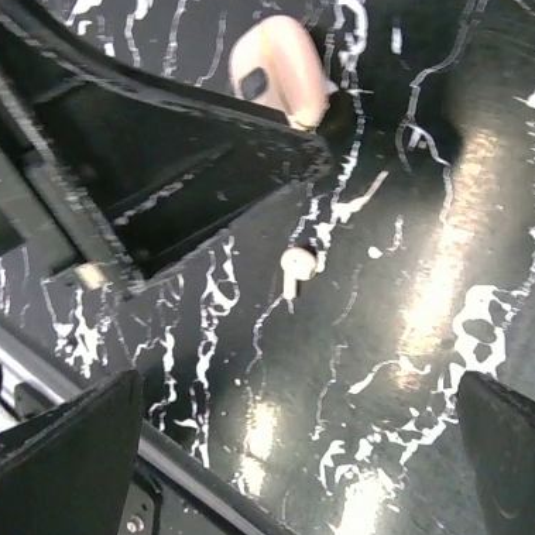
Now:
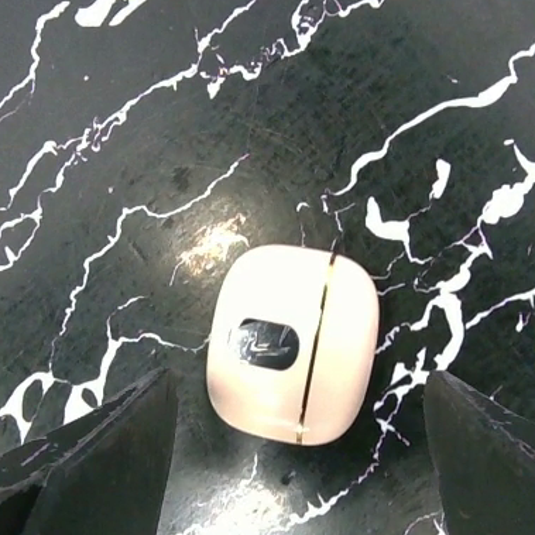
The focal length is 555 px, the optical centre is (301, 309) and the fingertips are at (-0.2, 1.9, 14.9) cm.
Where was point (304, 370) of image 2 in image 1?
[275, 83]
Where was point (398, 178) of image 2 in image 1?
out of view
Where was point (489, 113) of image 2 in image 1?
out of view
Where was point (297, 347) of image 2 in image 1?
[266, 75]
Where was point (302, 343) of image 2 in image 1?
[267, 70]
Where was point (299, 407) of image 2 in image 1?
[284, 103]
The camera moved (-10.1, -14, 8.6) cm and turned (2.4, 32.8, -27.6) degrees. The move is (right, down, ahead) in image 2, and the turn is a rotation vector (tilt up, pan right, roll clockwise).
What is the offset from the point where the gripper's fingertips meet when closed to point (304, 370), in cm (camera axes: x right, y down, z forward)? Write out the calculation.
Match in image 1: (275, 83)
Lens distortion: small
Corrected for the turn = (275, 83) rotated by (-2.4, -32.8, 27.6) degrees = (57, 11)
Disparity in y = 11 − 370 = -359 px
Pixels from centre = 11 − 309 = -298 px
Depth = (focal length × move down − pixels from centre × move ahead) ÷ disparity = (555 × (-14) − (-298) × 8.6) ÷ (-359) = (-7770 − (-2562.8)) ÷ (-359) = -5207.2 ÷ (-359) = 14.5 cm
Right of the camera = (x − centre x) × depth ÷ focal length = (304 − 301) × 14.5 ÷ 555 = 0.1 cm
Down from the camera = (y − centre y) × depth ÷ focal length = (370 − 309) × 14.5 ÷ 555 = 1.6 cm
From the fingertips = (right, down, depth) − fingertips = (0.1, 1.6, 14.5) − (-0.2, 1.9, 14.9) = (0.3, -0.3, -0.4) cm
Would the fingertips close on that exact spot? yes
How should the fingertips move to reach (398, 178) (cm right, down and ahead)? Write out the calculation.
Match in image 1: out of view, so can't triangulate
Depth ≈ 16.3 cm
Right of the camera = (x − centre x) × depth ÷ focal length = (398 − 301) × 16.3 ÷ 555 = 2.8 cm
Down from the camera = (y − centre y) × depth ÷ focal length = (178 − 309) × 16.3 ÷ 555 = -3.8 cm
From the fingertips = (right, down, depth) − fingertips = (2.8, -3.8, 16.3) − (-0.2, 1.9, 14.9) = (3.0, -5.7, 1.4) cm
Would the fingertips close on that exact spot? no
